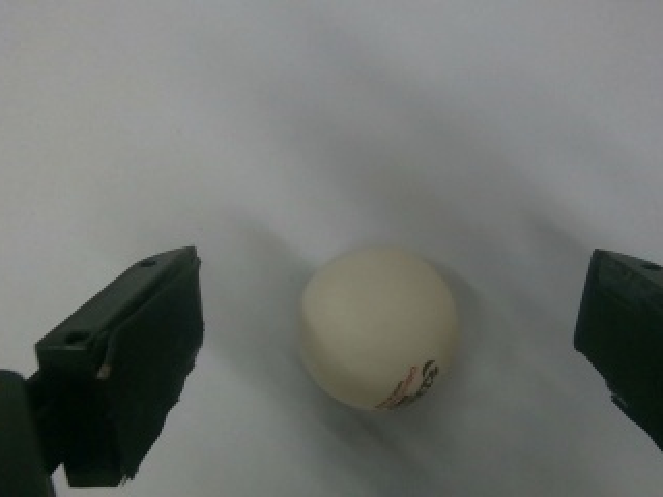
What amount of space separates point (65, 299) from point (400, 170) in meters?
0.110

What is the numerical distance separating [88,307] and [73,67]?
0.381ft

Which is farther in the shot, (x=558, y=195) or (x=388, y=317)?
(x=558, y=195)

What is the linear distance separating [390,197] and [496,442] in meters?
0.078

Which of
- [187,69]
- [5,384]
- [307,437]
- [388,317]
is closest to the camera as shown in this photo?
[5,384]

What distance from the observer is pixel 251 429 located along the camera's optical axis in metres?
0.129

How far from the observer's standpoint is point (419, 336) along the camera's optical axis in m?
0.097

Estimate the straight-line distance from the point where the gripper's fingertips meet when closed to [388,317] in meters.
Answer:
0.017

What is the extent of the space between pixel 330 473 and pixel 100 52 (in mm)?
152

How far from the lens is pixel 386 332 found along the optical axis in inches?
3.81

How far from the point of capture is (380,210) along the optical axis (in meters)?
0.140

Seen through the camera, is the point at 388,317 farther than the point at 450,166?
No

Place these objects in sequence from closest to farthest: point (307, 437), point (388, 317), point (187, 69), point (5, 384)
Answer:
point (5, 384) → point (388, 317) → point (307, 437) → point (187, 69)

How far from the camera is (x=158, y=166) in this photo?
14.4cm

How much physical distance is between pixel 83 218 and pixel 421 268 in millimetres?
106

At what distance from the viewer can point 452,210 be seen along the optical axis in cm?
13.9

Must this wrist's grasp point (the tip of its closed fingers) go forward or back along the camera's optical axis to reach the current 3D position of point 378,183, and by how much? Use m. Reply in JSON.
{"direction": "forward", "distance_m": 0.029}

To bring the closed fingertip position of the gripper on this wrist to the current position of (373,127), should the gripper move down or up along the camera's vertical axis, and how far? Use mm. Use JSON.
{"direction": "up", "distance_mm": 47}

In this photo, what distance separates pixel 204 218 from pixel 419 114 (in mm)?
76

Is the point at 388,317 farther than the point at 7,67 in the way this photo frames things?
No

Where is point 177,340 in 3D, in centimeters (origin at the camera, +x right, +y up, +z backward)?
(-2.8, -1.7, -8.1)

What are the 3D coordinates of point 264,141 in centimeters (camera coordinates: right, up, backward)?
(-2.1, 3.4, -14.5)

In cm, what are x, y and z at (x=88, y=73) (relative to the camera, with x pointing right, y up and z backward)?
(-8.1, 5.8, -15.0)

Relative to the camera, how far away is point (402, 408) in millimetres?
129

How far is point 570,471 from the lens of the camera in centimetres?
12.5

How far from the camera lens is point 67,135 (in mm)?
146

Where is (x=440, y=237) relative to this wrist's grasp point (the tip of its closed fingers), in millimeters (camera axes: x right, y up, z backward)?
(22, 12, -26)
